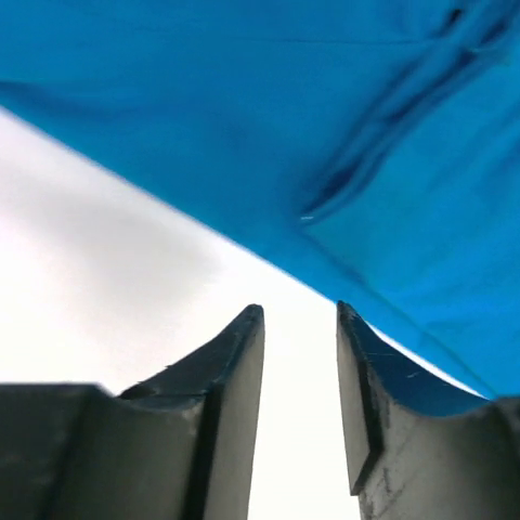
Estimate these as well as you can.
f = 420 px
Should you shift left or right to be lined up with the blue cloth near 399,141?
right
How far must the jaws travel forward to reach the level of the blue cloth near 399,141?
5.4 centimeters
